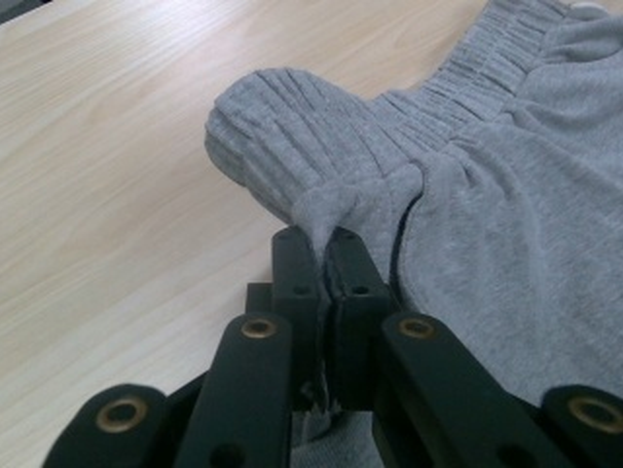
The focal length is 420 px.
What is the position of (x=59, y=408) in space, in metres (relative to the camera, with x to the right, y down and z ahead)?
(-0.113, 0.079, 0.178)

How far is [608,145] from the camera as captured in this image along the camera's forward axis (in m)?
0.246

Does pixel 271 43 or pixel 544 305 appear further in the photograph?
pixel 271 43

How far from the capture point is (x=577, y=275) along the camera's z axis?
21.6 centimetres

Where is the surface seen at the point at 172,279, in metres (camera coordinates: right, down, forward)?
(-0.070, 0.023, 0.205)

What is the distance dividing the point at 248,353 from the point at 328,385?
0.095 ft

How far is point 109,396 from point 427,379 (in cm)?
4.6

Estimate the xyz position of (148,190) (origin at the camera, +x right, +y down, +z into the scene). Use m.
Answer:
(-0.090, -0.024, 0.224)

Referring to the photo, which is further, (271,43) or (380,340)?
(271,43)

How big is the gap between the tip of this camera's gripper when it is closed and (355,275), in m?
0.026

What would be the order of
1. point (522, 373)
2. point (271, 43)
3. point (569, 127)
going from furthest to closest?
1. point (271, 43)
2. point (569, 127)
3. point (522, 373)

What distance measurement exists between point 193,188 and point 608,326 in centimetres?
21.2

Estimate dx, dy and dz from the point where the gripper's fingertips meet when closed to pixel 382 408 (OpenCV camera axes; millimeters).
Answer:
(13, 25, -35)

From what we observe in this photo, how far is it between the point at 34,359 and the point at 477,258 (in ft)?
0.705

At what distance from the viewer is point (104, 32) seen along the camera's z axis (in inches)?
10.61

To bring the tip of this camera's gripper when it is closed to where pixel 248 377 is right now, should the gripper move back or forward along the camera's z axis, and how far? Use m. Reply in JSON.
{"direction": "back", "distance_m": 0.052}

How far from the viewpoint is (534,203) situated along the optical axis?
0.227m

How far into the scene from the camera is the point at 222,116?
0.482 ft

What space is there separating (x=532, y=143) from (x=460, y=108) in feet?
0.136

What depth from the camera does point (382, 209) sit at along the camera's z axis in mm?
176

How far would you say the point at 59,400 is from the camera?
0.180 metres

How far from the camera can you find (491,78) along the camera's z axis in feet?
0.839

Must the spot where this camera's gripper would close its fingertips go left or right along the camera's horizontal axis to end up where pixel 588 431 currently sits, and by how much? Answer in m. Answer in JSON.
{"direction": "right", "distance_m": 0.036}

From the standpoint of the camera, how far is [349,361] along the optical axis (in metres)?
0.083

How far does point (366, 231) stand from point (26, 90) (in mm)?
234

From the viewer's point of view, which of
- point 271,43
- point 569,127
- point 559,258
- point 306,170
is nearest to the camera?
point 306,170

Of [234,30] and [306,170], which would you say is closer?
[306,170]
